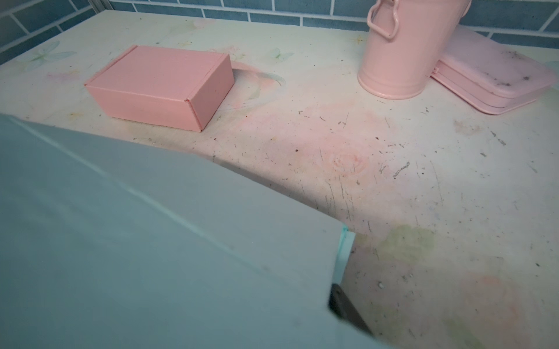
<question>Would shoving the pink box at pixel 162,86 rightward bring it closer to the middle of the picture?</question>
<answer>Yes.</answer>
<question>After a vertical flip (top swapped with bottom), which half of the image would the lid at pixel 509,74 be in, right or left?</question>
<answer>Right.</answer>
